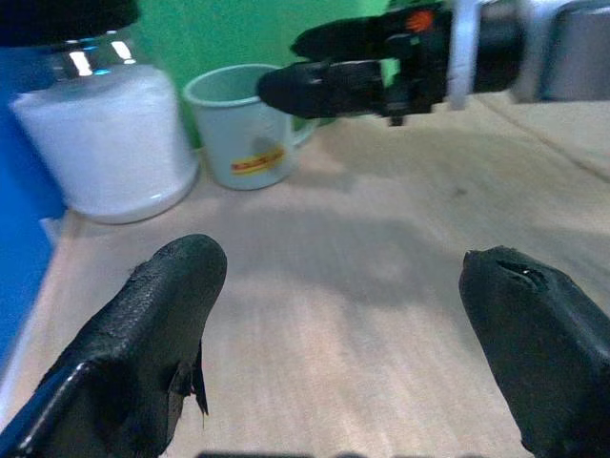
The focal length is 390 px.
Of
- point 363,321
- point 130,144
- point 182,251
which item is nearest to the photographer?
point 182,251

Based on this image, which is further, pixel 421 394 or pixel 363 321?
pixel 363 321

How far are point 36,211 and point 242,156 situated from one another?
15.3 centimetres

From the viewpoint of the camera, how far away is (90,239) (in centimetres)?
29.9

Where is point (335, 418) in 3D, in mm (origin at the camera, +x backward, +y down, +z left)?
(-185, 90, -13)

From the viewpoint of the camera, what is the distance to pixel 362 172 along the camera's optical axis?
33.7cm

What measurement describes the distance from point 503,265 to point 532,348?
0.065ft

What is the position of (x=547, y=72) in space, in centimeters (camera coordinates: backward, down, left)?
(-18.9, -7.6, -11.7)

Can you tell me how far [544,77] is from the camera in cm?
19.1

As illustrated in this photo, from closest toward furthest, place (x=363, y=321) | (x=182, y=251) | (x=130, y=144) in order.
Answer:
(x=182, y=251), (x=363, y=321), (x=130, y=144)

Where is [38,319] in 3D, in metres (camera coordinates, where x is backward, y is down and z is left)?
(-0.245, 0.057, 0.172)

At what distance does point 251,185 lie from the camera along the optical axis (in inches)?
12.76

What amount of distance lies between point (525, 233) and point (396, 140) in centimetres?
15.3

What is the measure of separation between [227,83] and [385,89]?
17.3 cm

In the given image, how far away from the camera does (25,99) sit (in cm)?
24.7

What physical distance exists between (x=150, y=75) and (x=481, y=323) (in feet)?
0.928

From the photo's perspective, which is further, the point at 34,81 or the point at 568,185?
the point at 568,185

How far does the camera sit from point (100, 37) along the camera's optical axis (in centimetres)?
24.4

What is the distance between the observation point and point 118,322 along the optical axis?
64 mm

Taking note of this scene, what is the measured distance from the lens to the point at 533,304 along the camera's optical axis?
0.243ft

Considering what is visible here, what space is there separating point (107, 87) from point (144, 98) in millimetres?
26

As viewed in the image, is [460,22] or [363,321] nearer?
[460,22]

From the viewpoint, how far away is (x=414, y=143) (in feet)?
1.202
